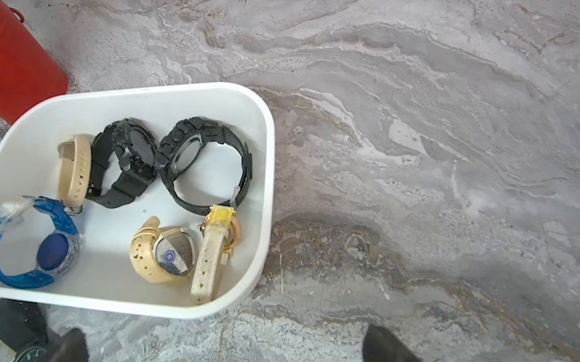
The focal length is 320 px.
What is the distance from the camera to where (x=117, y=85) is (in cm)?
35.8

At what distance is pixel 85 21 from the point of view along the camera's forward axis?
41.8 centimetres

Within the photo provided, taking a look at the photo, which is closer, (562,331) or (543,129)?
(562,331)

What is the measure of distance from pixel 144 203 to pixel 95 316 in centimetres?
9.6

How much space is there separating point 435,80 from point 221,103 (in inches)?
7.83

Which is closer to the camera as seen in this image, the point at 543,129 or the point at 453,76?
the point at 543,129

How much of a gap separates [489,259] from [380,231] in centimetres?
7.0

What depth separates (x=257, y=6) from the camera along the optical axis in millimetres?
393

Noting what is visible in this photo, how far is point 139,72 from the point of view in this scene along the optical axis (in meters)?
0.363

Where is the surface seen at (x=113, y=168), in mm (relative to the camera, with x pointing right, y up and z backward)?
(-181, 12, -301)

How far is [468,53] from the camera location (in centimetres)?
33.3

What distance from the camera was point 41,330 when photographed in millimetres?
237

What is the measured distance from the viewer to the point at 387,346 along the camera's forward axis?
0.288ft

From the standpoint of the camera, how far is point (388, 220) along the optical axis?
0.268 meters

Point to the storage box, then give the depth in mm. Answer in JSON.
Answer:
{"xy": [136, 91], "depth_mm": 265}

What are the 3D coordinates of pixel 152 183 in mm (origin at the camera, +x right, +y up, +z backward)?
(-132, -2, -290)

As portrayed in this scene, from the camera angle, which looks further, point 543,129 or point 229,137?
point 543,129

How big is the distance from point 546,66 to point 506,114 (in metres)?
0.060
